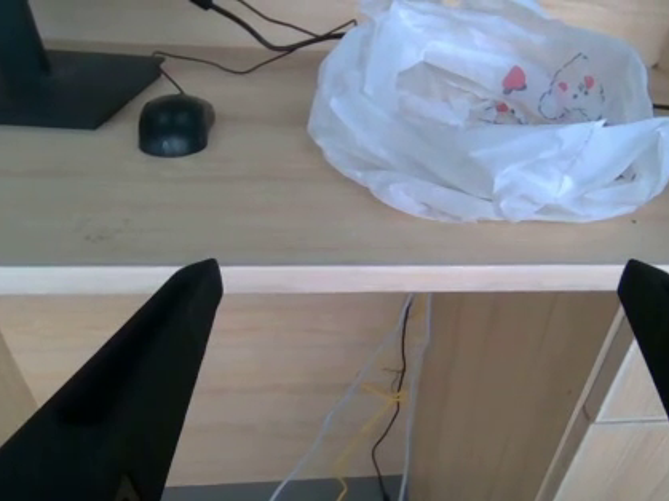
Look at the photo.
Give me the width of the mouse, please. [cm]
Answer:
About 5.3 centimetres
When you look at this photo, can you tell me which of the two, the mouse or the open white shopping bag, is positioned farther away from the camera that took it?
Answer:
The open white shopping bag
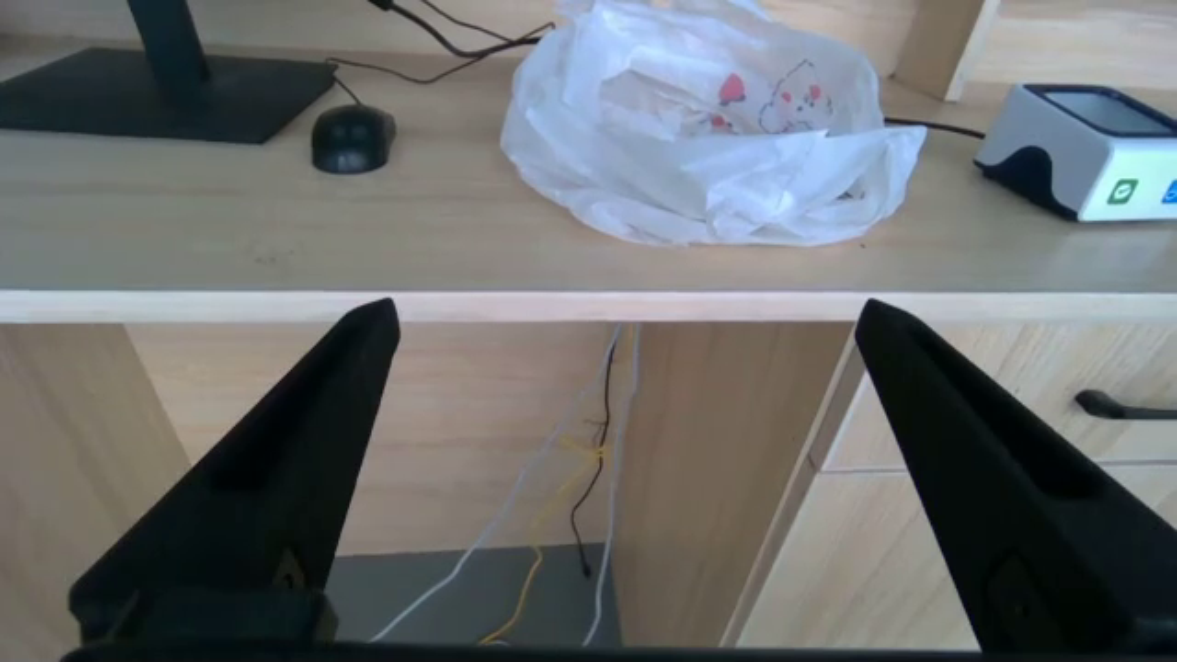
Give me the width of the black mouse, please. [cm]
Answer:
About 5.3 centimetres
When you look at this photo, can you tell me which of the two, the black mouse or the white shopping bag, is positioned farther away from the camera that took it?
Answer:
The white shopping bag
